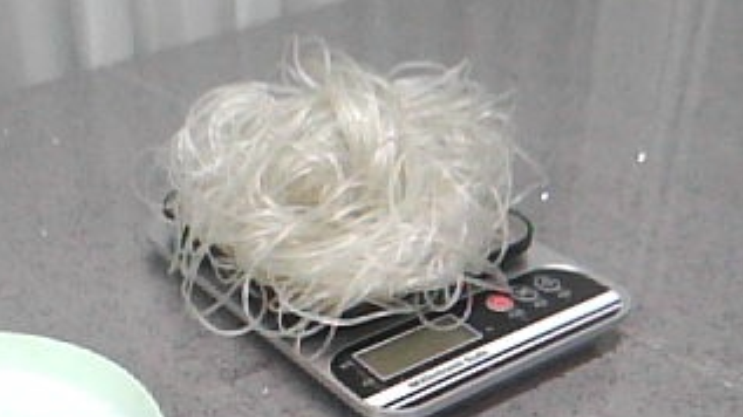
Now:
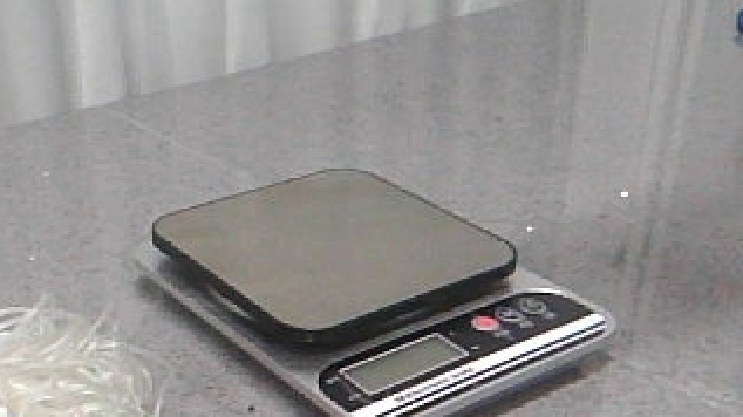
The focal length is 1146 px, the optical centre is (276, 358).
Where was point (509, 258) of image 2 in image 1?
[524, 233]
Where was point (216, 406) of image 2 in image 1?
[231, 390]
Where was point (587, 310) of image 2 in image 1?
[602, 287]
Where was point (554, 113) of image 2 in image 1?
[571, 69]
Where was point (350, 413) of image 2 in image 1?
[363, 400]
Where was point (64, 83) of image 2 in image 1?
[73, 42]
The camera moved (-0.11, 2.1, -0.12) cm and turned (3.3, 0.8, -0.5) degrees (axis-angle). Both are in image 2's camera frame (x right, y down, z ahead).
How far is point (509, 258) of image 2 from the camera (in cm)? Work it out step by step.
Same point in image 1: (524, 233)
Lens distortion: small
Corrected for the turn = (524, 233) rotated by (-3.3, -0.8, 0.5) degrees = (507, 302)
Parallax in y = 302 - 258 = 44 px
Pixels from centre = 302 - 358 = -56 px
Depth = (focal length · move down - pixels from centre · move ahead) / parallax = (1146 · 2.1 - (-56) · (-0.12)) / 44 = (2406.6 - 6.72) / 44 = 2399.88 / 44 = 54.5 cm
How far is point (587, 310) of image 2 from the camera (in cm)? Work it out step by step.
Same point in image 1: (602, 287)
Lens distortion: small
Corrected for the turn = (602, 287) rotated by (-3.3, -0.8, 0.5) degrees = (585, 356)
Parallax in y = 356 - 310 = 46 px
Pixels from centre = 356 - 358 = -2 px
Depth = (focal length · move down - pixels from centre · move ahead) / parallax = (1146 · 2.1 - (-2) · (-0.12)) / 46 = (2406.6 - 0.24) / 46 = 2406.36 / 46 = 52.3 cm
